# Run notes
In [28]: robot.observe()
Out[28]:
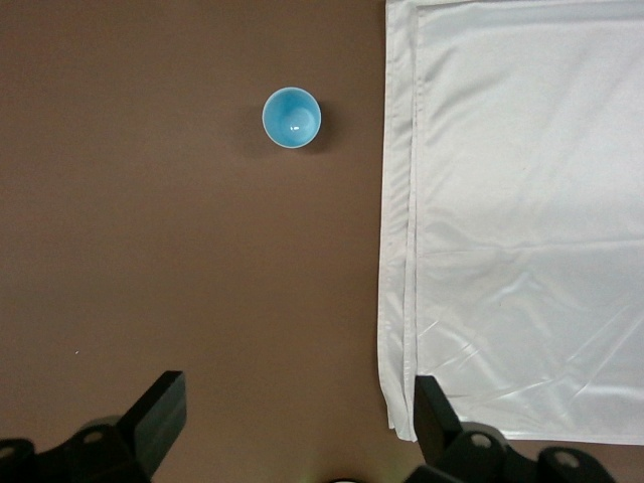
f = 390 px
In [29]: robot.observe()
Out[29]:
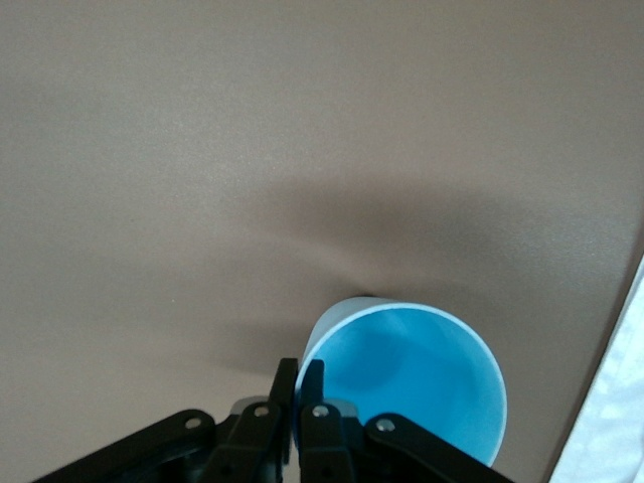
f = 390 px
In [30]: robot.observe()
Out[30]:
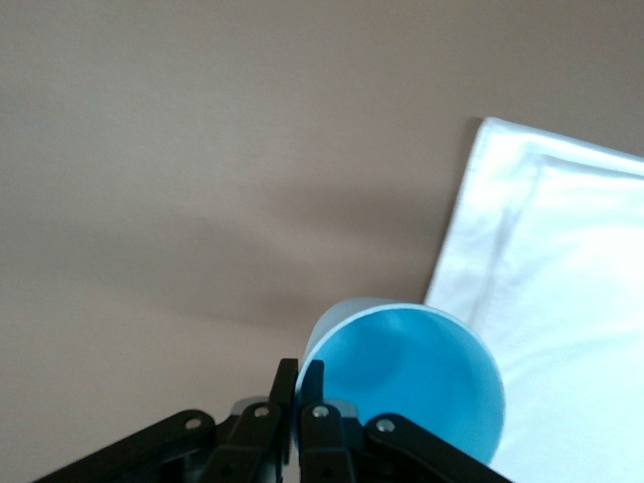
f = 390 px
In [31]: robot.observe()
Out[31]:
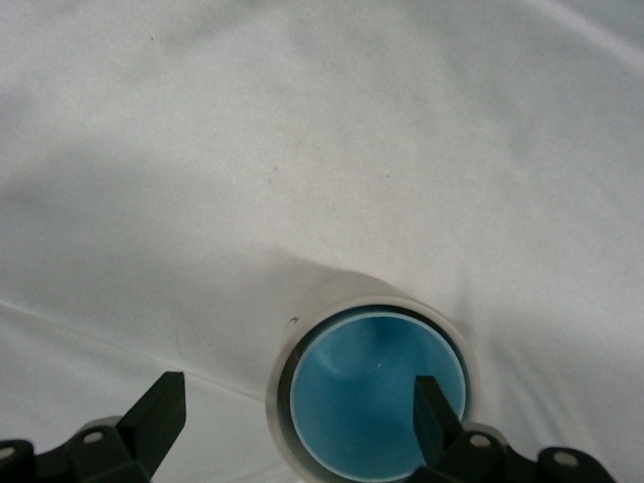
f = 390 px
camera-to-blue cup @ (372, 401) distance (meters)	0.214
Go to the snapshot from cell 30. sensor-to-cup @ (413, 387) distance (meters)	0.200
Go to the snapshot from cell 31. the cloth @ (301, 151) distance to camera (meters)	0.237
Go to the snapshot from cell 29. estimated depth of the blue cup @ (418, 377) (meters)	0.193
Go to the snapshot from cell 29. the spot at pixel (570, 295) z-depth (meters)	0.214
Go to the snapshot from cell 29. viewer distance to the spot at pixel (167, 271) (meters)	0.214
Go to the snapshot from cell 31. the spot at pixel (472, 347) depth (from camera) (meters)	0.254
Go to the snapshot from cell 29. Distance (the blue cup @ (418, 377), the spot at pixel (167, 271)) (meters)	0.144
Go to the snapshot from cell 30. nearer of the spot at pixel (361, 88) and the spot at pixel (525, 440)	spot at pixel (361, 88)
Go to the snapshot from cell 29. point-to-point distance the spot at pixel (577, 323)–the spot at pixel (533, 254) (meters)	0.048
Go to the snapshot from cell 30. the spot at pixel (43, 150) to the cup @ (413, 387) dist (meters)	0.290
